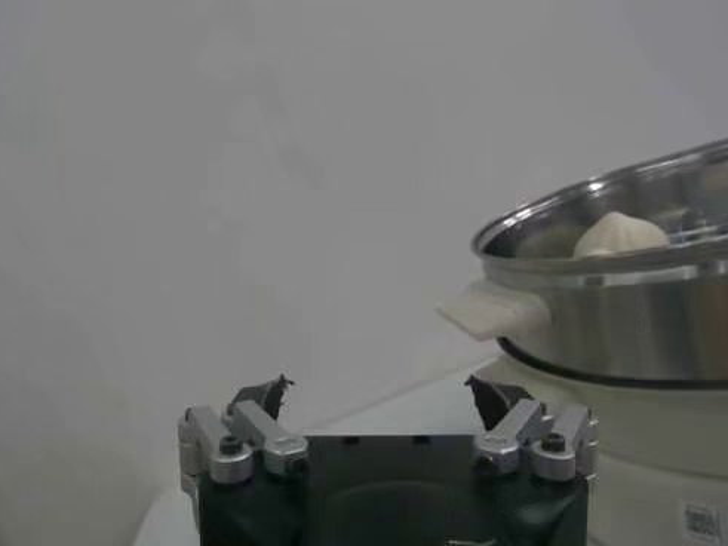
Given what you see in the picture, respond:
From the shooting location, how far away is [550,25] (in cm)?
63.5

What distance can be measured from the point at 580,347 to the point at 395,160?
0.405m

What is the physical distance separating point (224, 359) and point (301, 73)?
0.366m

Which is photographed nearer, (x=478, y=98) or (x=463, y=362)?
(x=478, y=98)

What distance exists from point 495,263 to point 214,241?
1.267 ft

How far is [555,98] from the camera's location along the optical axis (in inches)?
25.82

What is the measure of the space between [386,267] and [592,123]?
0.347 meters

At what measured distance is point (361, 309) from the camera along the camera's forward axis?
25.51 inches

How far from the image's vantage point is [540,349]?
30.0cm

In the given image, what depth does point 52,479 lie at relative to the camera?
1.955 ft

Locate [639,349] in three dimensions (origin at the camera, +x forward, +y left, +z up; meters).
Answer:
(0.251, -0.141, -0.039)

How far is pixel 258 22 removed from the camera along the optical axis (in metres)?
0.563

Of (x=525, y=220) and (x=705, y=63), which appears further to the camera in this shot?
(x=705, y=63)

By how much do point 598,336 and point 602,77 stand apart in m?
0.537

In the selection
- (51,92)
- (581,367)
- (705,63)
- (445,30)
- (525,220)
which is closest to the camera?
(581,367)

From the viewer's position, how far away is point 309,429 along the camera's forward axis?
2.162 feet

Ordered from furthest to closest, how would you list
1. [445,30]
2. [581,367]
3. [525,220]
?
[445,30]
[525,220]
[581,367]

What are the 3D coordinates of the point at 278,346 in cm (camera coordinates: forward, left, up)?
(63.1, 11.2, -9.5)

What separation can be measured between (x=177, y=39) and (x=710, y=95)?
28.39 inches

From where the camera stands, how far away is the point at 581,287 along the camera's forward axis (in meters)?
0.259

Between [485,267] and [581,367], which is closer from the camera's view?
[581,367]

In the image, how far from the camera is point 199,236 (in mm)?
586

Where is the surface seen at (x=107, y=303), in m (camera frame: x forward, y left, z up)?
(0.575, 0.308, -0.037)
